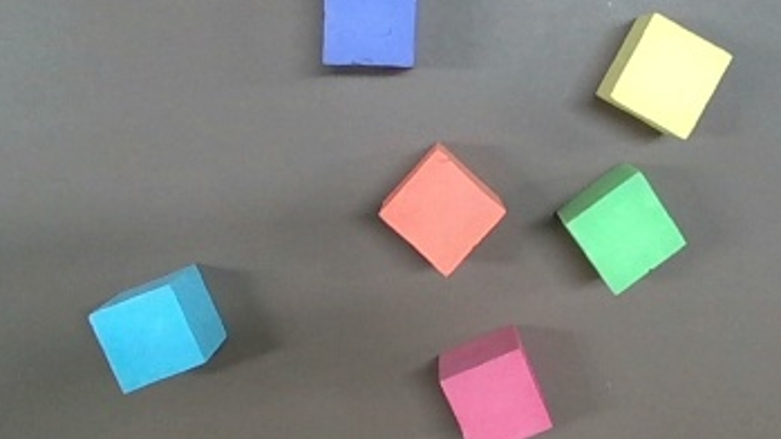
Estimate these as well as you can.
Suppose each object is pasted where the other one was. Is the yellow cube near <665, 72> now to the left or right of the purple block near <368, 5>? left
If the robot visits the yellow cube near <665, 72> first and then the orange cube near <441, 209>, which way does it travel between them, right or left? left
A sideways reach starts at the green block near <620, 225> and ends at the orange cube near <441, 209>. Which image direction is that, left or right? left
Would a block dropped immediately to the image-left of the purple block near <368, 5> crowd the space between the purple block near <368, 5> and the green block near <620, 225>? no
